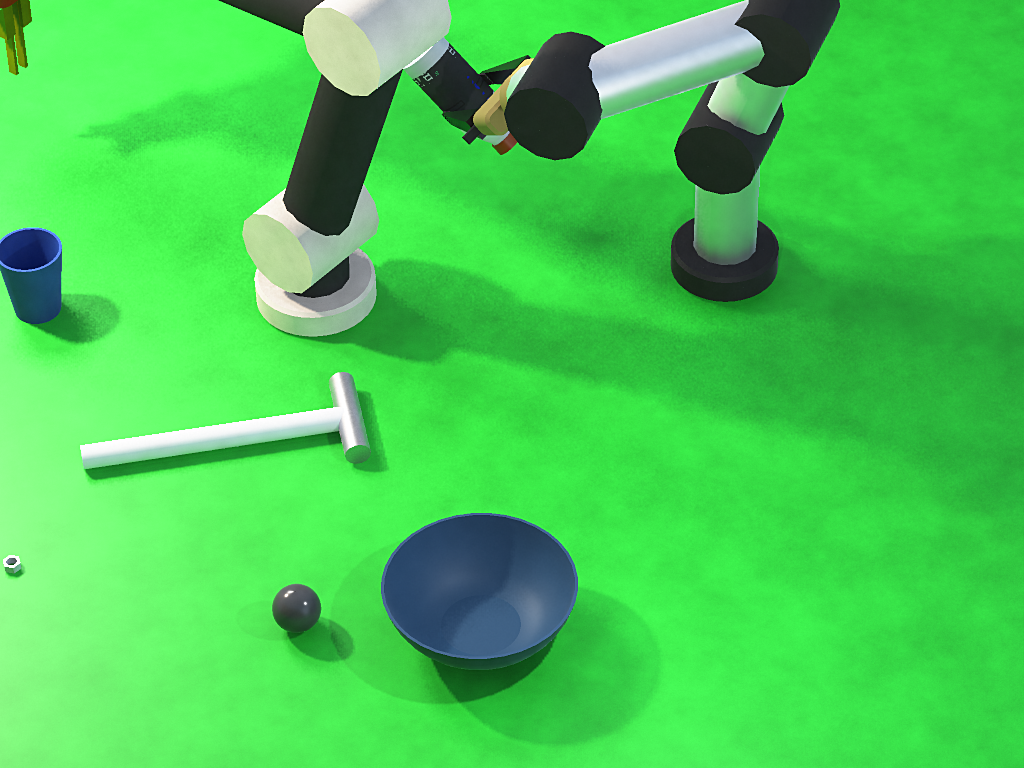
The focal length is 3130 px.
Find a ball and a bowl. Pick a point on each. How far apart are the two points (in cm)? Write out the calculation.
Ball: pixel (296, 608), depth ≈ 301.1 cm
Bowl: pixel (479, 590), depth ≈ 307.3 cm
Difference across the image ≈ 17.6 cm
Depth difference = 307.3 - 301.1 = 6.2 cm
Total distance = sqrt(difference across the image^2 + depth difference^2) = sqrt(17.6^2 + 6.2^2) = 18.7 cm
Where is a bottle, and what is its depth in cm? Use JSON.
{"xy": [454, 85], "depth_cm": 335.9}
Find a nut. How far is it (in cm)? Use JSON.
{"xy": [12, 567], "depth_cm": 310.1}
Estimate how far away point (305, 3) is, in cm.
304.8
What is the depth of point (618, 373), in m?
3.298
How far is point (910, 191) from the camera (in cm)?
350.2
